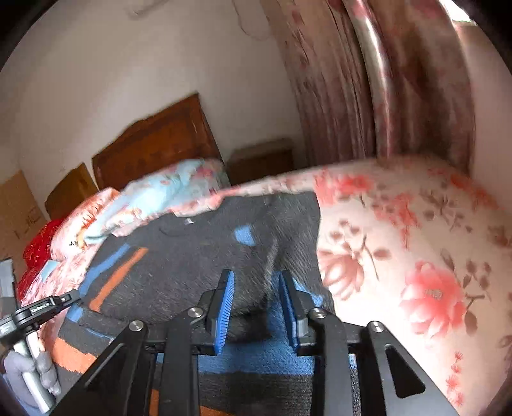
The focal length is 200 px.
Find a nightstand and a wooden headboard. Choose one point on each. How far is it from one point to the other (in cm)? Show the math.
Nightstand: pixel (255, 162), depth ≈ 136.8 cm
Wooden headboard: pixel (176, 133), depth ≈ 147.1 cm
Gap in the image plane ≈ 75.0 cm
Depth gap = 147.1 − 136.8 = 10.3 cm
Total distance = √(gap in the image plane² + depth gap²) = √(75.0² + 10.3²) = 75.7 cm
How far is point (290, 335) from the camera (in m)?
0.071
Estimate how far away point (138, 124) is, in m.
1.448
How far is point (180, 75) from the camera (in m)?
1.239
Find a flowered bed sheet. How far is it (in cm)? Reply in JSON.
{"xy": [415, 244], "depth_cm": 15.8}
